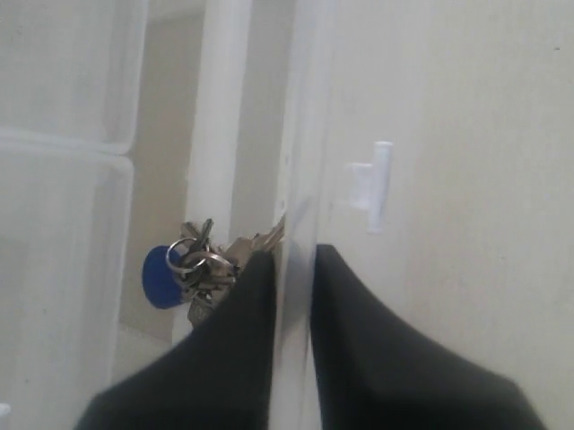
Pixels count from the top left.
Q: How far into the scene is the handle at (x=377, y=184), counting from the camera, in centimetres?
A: ~25.6 cm
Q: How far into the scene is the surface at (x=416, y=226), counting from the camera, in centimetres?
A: ~24.1 cm
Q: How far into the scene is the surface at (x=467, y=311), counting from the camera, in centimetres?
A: ~22.0 cm
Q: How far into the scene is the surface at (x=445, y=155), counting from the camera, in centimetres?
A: ~23.5 cm
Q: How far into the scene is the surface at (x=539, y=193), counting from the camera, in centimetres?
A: ~20.7 cm
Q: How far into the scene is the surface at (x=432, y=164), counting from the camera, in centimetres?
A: ~23.9 cm
